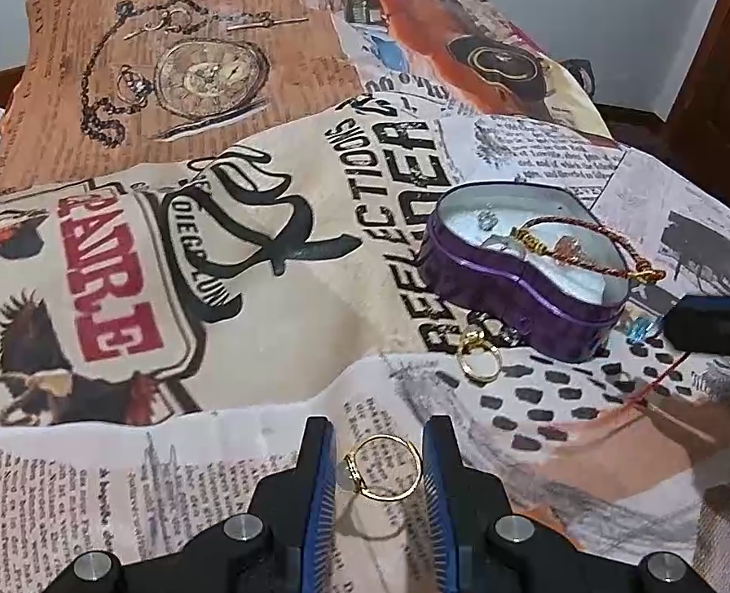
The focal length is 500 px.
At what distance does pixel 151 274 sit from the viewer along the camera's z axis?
0.226 m

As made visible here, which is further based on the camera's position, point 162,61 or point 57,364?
point 162,61

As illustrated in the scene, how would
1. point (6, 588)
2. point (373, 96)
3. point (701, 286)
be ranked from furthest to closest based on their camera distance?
point (373, 96) > point (701, 286) > point (6, 588)

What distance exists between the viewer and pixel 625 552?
12.4cm

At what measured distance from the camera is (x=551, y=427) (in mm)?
176

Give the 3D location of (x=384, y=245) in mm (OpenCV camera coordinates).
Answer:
(9, -25, 243)

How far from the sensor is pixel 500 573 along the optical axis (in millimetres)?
70

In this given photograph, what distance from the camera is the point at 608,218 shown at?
11.98 inches

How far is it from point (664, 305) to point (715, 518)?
13.9 centimetres

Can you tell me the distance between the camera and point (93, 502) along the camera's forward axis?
0.138 metres

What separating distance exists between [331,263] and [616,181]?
0.246m

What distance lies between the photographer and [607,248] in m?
0.228

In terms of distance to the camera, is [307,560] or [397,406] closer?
[307,560]

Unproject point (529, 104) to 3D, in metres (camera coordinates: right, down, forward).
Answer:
(0.228, -0.271, 0.641)

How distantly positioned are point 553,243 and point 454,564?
0.632 ft

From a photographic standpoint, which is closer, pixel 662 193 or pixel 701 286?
pixel 701 286

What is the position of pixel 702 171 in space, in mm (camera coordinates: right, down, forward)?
(1436, -546, 1741)

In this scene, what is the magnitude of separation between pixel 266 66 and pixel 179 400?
1.427 feet

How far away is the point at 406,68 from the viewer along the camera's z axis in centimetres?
59.0

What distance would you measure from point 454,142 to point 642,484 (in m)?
0.252

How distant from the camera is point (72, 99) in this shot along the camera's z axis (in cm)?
44.8

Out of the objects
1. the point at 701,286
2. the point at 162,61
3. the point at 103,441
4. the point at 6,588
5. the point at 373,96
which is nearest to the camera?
the point at 6,588

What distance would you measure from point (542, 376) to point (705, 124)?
7.065ft
